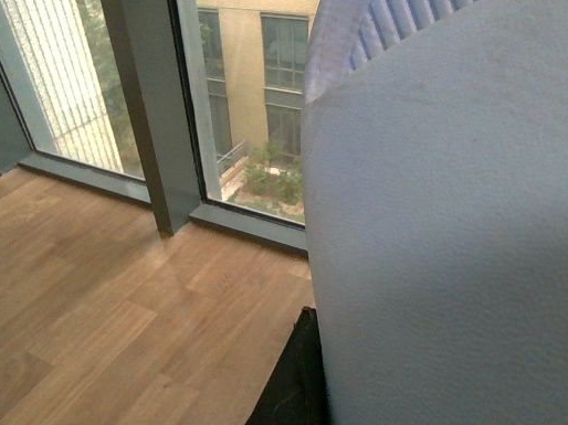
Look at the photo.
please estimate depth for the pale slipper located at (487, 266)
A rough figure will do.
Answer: The distance between the lens and the pale slipper located at (487, 266) is 6 centimetres.
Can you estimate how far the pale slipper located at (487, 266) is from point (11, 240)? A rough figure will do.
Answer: The distance separating point (11, 240) and the pale slipper located at (487, 266) is roughly 144 centimetres.
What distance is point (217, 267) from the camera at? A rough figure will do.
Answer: Measured from the camera, point (217, 267) is 114 centimetres away.
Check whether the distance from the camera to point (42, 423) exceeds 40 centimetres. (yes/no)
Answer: yes
